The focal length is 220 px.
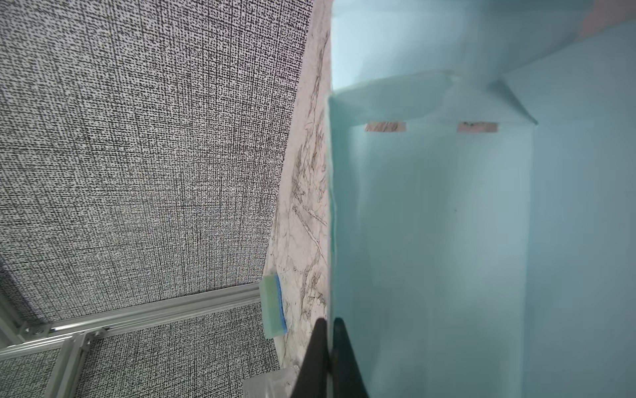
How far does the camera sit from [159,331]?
54.8 centimetres

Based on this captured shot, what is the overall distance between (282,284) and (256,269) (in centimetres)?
21.9

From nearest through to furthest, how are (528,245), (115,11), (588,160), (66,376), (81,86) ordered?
(588,160), (528,245), (115,11), (81,86), (66,376)

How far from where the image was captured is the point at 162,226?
0.458 meters

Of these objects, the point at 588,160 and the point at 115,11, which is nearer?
the point at 588,160

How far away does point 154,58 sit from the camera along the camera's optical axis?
1.025ft

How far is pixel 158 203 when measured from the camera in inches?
16.84

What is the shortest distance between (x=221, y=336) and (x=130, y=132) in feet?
1.586

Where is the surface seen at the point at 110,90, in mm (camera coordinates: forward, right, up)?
(312, -305, 150)

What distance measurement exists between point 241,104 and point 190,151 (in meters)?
0.121

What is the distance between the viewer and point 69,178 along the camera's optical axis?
346 mm

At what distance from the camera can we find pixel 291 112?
424mm

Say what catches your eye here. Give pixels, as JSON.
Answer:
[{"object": "box", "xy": [447, 241]}]

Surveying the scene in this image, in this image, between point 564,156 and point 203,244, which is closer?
point 564,156

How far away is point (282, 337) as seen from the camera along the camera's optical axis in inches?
18.45

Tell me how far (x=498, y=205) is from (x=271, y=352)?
633 millimetres

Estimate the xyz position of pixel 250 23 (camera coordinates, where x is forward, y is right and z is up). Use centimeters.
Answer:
(33.0, -11.4, 25.2)

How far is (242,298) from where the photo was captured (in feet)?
2.111
